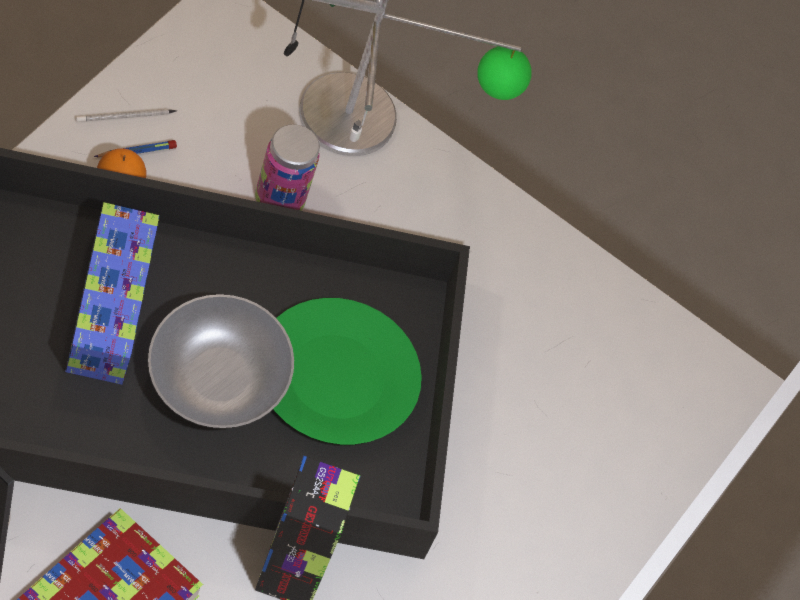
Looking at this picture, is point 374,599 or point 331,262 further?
point 331,262

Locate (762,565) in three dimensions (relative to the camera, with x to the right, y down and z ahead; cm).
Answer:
(57.2, 41.9, 355.8)

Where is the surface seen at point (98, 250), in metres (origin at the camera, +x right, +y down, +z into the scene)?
(-0.361, -0.059, 2.699)

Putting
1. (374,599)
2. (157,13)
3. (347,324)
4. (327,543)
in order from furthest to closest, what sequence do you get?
(157,13) → (347,324) → (374,599) → (327,543)

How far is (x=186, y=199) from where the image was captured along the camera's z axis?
109.09 inches

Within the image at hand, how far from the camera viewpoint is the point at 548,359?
9.309ft

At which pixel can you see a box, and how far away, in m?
(112, 294), 2.673 m

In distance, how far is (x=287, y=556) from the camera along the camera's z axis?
98.43 inches

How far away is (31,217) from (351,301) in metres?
0.408

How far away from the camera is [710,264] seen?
3840 millimetres

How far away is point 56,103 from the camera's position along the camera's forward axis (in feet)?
12.248

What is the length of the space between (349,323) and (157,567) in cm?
42.2

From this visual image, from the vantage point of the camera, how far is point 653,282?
379.6 centimetres

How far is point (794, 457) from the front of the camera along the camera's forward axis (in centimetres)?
367.4

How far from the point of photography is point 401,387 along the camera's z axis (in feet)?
9.036

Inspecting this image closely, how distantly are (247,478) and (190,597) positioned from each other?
17.8cm

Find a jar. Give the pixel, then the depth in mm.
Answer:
[288,167], 2767 mm

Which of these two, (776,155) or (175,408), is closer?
(175,408)

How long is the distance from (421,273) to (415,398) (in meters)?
0.190
